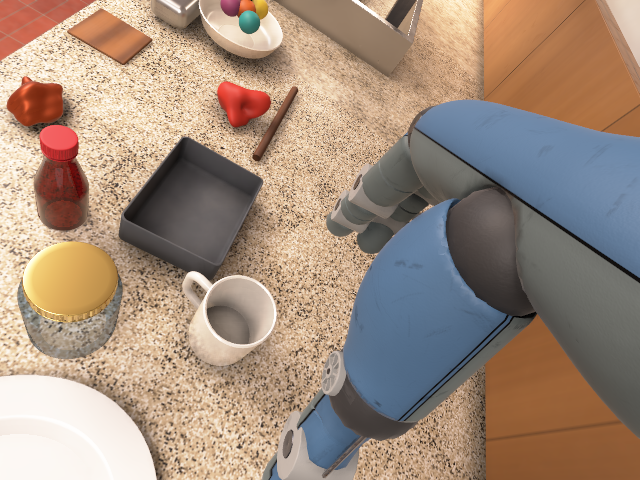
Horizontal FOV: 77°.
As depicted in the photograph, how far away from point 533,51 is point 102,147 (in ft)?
3.637

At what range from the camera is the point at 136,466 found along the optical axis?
1.385 ft

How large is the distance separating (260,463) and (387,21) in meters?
1.002

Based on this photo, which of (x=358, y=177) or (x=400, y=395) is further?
(x=358, y=177)

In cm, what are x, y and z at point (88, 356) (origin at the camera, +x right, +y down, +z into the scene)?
(-26.7, 13.4, 46.5)

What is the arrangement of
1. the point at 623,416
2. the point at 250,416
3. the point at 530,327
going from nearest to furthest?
the point at 623,416, the point at 250,416, the point at 530,327

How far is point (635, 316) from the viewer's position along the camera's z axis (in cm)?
7.0

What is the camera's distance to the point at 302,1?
3.317 ft

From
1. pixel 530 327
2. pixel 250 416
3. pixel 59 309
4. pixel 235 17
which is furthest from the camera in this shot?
pixel 235 17

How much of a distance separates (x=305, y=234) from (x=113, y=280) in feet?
1.175

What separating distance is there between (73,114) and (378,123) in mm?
635

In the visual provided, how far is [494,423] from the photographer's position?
625mm

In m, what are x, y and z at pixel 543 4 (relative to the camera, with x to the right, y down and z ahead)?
(0.663, -0.698, 1.196)

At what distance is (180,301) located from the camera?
0.545m

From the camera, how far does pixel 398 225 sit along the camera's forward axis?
312 millimetres

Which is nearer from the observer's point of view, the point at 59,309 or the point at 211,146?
the point at 59,309

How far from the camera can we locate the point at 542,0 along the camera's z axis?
1.216 meters

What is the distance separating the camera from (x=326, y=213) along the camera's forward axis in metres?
0.748

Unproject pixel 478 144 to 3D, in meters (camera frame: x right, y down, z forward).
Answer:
(0.051, -0.031, 0.130)

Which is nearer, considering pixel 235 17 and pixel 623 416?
pixel 623 416

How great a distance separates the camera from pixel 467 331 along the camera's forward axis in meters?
0.114

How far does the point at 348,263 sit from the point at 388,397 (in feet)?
1.901

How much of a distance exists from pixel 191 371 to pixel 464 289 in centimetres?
47.1
